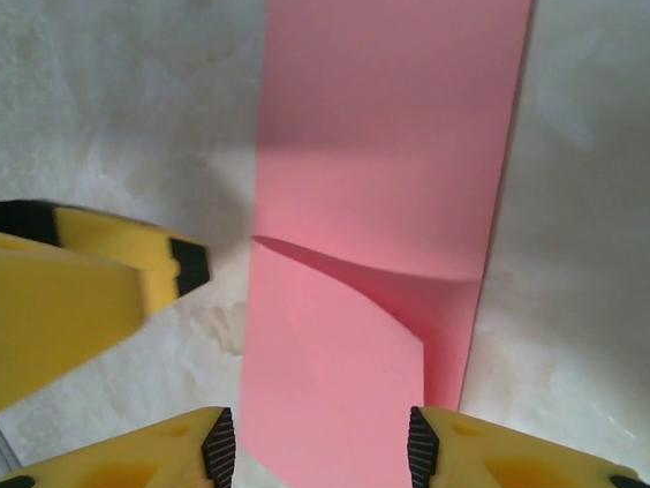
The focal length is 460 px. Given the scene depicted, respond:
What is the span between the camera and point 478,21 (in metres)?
0.117

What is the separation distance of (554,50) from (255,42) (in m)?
0.111

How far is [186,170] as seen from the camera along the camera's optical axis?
0.709ft

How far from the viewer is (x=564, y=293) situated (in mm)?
107

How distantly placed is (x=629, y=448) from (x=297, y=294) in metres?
0.108

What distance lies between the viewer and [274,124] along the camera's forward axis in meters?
0.171

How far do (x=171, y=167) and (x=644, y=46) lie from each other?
19.3 centimetres

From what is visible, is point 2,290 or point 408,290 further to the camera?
point 408,290

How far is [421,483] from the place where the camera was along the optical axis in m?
0.086

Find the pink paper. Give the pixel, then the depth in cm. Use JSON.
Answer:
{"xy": [388, 149], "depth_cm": 13.8}

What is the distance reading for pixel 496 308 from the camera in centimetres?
11.9

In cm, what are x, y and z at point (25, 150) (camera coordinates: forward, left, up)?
(39.1, 26.1, 8.1)

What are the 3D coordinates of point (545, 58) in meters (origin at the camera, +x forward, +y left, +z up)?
(0.107, -0.051, 0.043)

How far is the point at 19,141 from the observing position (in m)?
0.405

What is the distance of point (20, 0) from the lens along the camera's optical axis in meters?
0.367

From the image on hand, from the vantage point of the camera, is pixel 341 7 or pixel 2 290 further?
pixel 341 7

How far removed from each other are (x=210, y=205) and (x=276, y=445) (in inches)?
4.23

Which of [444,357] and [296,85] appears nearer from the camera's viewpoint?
[444,357]
